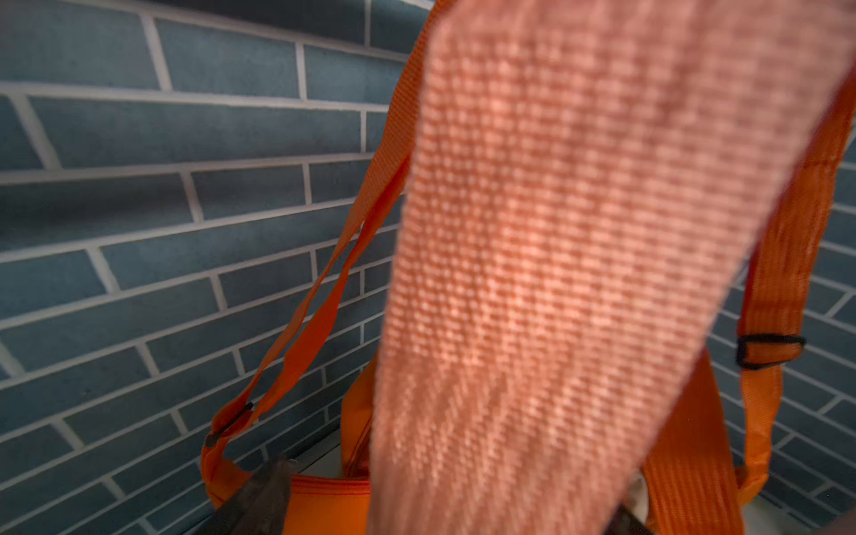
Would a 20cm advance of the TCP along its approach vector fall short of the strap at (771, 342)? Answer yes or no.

no

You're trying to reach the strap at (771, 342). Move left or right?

right

